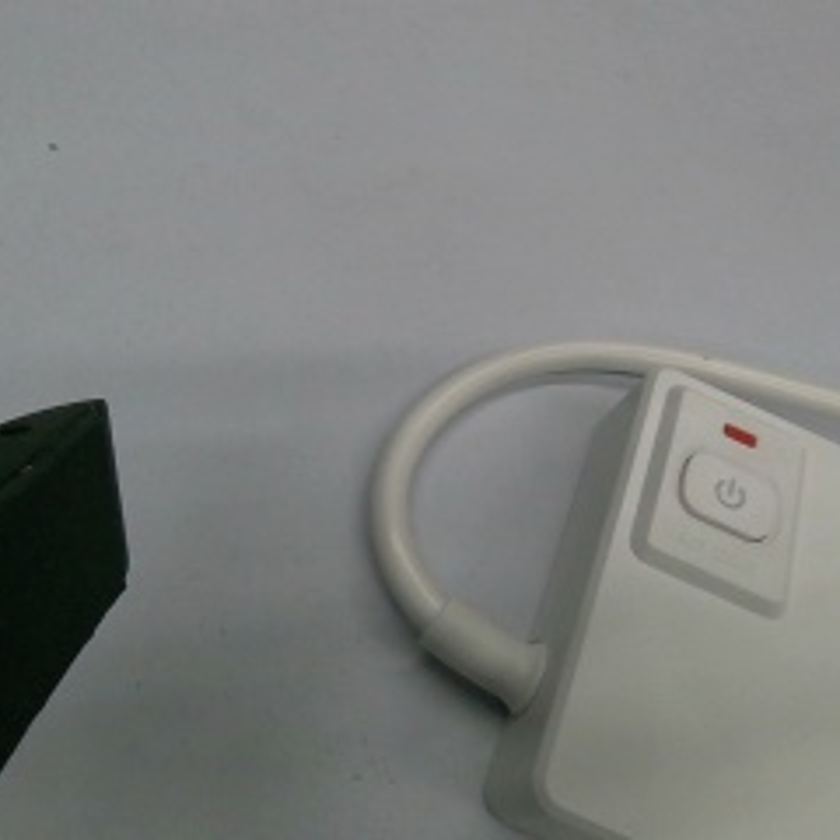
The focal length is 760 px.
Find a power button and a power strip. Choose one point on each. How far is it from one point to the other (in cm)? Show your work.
Power button: pixel (729, 495), depth ≈ 13.7 cm
Power strip: pixel (750, 712), depth ≈ 12.2 cm
Difference across the image ≈ 3.4 cm
Depth difference = 13.7 − 12.2 = 1.5 cm
Distance = √(difference across the image² + depth difference²) = √(3.4² + 1.5²) = 3.7 cm
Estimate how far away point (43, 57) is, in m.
0.19
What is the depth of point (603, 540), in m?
0.13
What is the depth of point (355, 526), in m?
0.15
